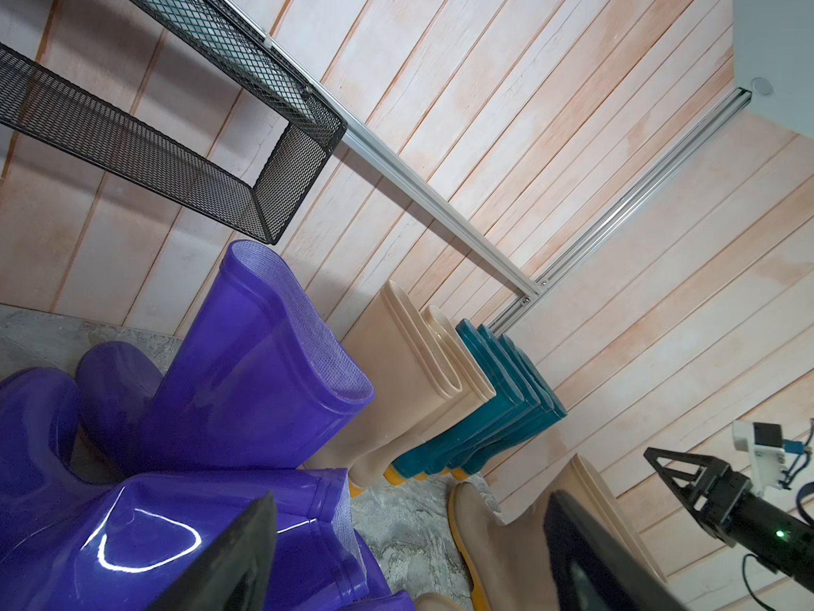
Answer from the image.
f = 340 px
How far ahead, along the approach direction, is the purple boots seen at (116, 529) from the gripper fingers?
7.1 cm
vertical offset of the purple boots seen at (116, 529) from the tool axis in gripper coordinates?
12.2 cm down
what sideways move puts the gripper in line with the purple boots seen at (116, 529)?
18.5 cm left
